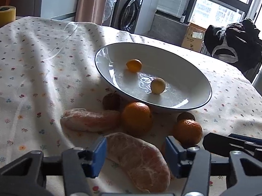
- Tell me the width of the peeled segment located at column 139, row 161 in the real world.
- 0.043 m
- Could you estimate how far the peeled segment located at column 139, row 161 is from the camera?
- 0.198 m
